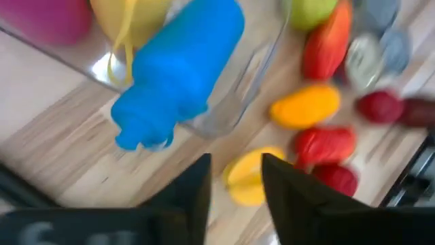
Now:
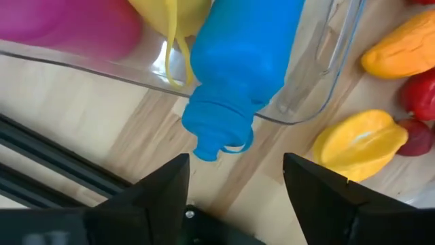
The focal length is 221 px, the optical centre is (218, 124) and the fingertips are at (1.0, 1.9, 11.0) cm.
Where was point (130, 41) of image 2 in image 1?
[76, 33]
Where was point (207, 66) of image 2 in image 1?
[147, 67]
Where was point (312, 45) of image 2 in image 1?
[234, 87]
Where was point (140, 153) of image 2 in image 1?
[49, 147]
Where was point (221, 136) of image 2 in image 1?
[146, 129]
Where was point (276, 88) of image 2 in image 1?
[201, 107]
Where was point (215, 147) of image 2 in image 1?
[137, 138]
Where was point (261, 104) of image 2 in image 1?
[186, 114]
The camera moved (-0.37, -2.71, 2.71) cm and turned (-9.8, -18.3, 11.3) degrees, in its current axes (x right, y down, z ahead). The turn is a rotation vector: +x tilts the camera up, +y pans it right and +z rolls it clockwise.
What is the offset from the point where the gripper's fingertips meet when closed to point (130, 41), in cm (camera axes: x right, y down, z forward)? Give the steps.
Match in image 1: (76, 33)
Lens distortion: small
With the camera's turn undone = (76, 33) rotated by (9.8, 18.3, -11.3) degrees = (138, 25)
Parallax in y = 25 - 41 = -16 px
Pixels from centre = 25 - 124 = -99 px
Depth = (focal length * move down - pixels from centre * move ahead) / parallax = (221 * (-2.71) - (-99) * 2.71) / (-16) = (-598.91 - (-268.29)) / (-16) = -330.62 / (-16) = 20.7 cm
Right of the camera = (x - centre x) * depth / focal length = (130 - 218) * 20.7 / 221 = -8.2 cm
Down from the camera = (y - centre y) * depth / focal length = (41 - 124) * 20.7 / 221 = -7.8 cm
From the fingertips = (right, down, depth) - fingertips = (-8.2, -7.8, 20.7) - (1.0, 1.9, 11.0) = (-9.2, -9.7, 9.7) cm
Between the fingers? no
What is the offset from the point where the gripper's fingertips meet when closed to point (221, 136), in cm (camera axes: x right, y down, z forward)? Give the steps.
Match in image 1: (146, 129)
Lens distortion: small
With the camera's turn undone = (146, 129) rotated by (9.8, 18.3, -11.3) degrees = (217, 98)
Parallax in y = 98 - 136 = -38 px
Pixels from centre = 98 - 124 = -26 px
Depth = (focal length * move down - pixels from centre * move ahead) / parallax = (221 * (-2.71) - (-26) * 2.71) / (-38) = (-598.91 - (-70.46)) / (-38) = -528.45 / (-38) = 13.9 cm
Right of the camera = (x - centre x) * depth / focal length = (221 - 218) * 13.9 / 221 = 0.2 cm
Down from the camera = (y - centre y) * depth / focal length = (136 - 124) * 13.9 / 221 = 0.8 cm
From the fingertips = (right, down, depth) - fingertips = (0.2, 0.8, 13.9) - (1.0, 1.9, 11.0) = (-0.8, -1.1, 2.9) cm
Between the fingers? no
